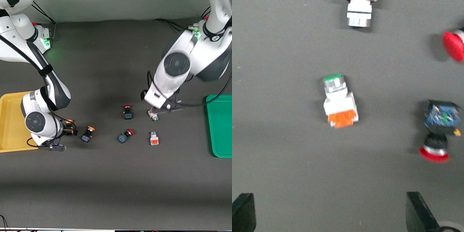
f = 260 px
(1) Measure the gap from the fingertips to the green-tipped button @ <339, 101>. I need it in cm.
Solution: 17
